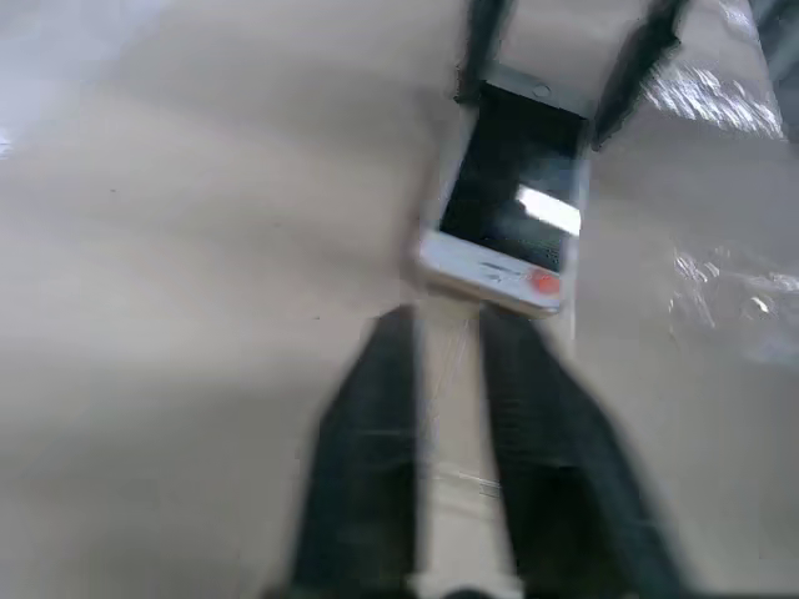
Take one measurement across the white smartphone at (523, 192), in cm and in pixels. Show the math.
Actual size ≈ 5.7 cm
Edge pixels: (444, 166), (581, 211)
Size in the image = √((581 − 444)² + (211 − 166)²) = 144 px
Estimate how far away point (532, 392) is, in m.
0.071
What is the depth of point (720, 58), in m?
0.296
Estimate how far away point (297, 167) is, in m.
0.188
